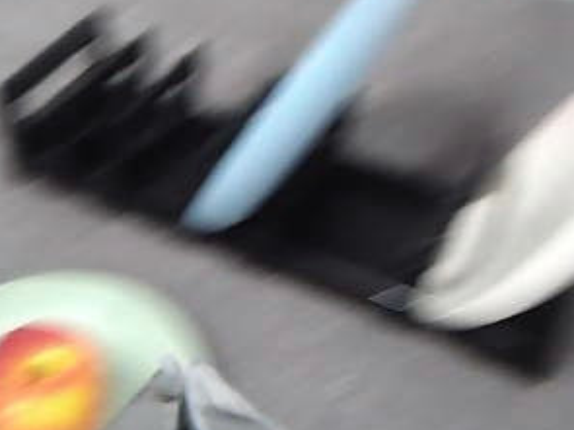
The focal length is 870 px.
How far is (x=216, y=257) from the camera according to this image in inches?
23.08

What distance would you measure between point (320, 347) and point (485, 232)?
4.90 inches

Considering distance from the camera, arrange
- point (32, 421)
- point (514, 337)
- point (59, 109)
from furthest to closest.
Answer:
1. point (59, 109)
2. point (514, 337)
3. point (32, 421)

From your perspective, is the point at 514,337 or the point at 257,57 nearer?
the point at 514,337

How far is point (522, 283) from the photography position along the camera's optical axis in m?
0.429

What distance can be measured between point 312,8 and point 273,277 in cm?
32.7

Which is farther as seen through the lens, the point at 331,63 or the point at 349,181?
the point at 349,181

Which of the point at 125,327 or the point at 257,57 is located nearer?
the point at 125,327

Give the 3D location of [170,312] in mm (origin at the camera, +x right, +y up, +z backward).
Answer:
(-74, -62, -553)

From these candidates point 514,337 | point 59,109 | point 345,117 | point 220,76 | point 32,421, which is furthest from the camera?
point 220,76

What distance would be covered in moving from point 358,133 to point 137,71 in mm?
175

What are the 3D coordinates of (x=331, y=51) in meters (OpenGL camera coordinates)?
(0.022, 0.081, -0.442)

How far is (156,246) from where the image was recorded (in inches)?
23.39

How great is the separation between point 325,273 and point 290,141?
0.391 ft

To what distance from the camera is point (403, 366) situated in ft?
1.715

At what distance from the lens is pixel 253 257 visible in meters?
0.578

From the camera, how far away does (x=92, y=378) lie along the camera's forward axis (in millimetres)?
442

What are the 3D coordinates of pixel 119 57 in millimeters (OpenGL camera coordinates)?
(-121, 115, -626)

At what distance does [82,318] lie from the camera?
0.534m

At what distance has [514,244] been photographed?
50.0 centimetres

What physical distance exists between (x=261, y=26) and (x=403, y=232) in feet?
0.933

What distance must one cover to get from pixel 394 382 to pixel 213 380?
396 millimetres

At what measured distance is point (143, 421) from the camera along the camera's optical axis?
0.108 meters
